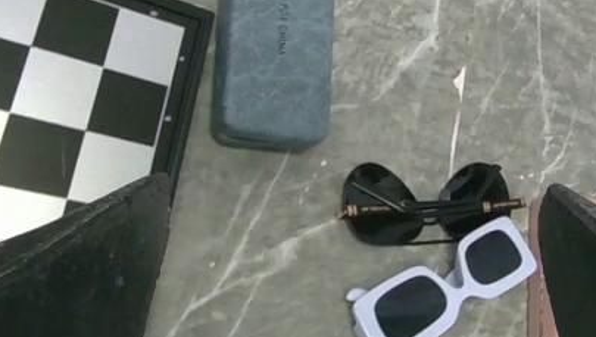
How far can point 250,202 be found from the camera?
0.393 m

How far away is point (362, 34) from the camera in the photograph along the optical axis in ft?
1.455

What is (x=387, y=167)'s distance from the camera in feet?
1.435

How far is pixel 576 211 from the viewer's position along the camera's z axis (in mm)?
117

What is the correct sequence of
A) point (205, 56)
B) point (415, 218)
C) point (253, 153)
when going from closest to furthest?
1. point (205, 56)
2. point (253, 153)
3. point (415, 218)

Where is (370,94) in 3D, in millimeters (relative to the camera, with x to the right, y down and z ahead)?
(51, -51, 439)

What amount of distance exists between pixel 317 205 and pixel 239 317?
8.3cm

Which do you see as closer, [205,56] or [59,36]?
[59,36]

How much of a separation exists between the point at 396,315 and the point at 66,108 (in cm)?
22.4

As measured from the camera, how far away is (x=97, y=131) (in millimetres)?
343

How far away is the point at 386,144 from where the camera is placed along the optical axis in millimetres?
439

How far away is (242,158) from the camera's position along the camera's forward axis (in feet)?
1.296

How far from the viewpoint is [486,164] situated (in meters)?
0.463

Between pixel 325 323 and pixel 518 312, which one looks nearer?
pixel 325 323

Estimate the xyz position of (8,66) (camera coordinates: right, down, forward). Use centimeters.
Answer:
(-14.1, -5.1, 32.9)

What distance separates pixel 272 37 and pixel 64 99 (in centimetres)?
11.8

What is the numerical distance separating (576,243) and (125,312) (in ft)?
0.287

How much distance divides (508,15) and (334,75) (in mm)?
180

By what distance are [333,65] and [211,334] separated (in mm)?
187

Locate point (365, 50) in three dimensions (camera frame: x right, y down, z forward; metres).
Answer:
(0.048, -0.083, 0.442)

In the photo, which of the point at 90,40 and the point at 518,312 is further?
the point at 518,312

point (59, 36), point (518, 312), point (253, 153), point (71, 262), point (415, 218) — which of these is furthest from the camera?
point (518, 312)

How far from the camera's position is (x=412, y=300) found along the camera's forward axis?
1.324 feet
